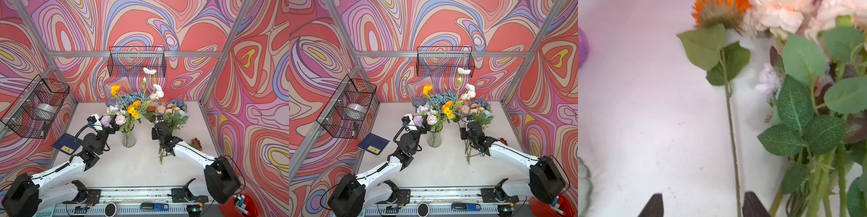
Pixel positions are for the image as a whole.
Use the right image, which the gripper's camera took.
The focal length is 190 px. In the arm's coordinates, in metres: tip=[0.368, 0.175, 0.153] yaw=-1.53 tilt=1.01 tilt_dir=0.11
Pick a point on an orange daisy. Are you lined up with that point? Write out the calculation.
Orange daisy: at (719, 0)
Where the gripper would land if lowered vertically: (715, 209)
Gap right in the picture ≈ 0.018 m
Gap up in the picture ≈ 0.250 m
Picture right, in the arm's axes = (cos(yaw), sin(yaw)) = (cos(-1.53), sin(-1.53)) = (0.041, -0.999)
Picture up, in the arm's axes = (-sin(yaw), cos(yaw)) = (0.999, 0.041)
Move = gap right · picture right + gap up · picture up = 0.018 · (0.041, -0.999) + 0.250 · (0.999, 0.041) = (0.250, -0.008) m
Goal = tip + move = (0.368, 0.175) + (0.250, -0.008) = (0.618, 0.167) m
Distance to move = √(0.250² + (-0.008)²) = 0.250 m
Lined up (within 0.02 m)? 0.250 ≥ 0.02, so no
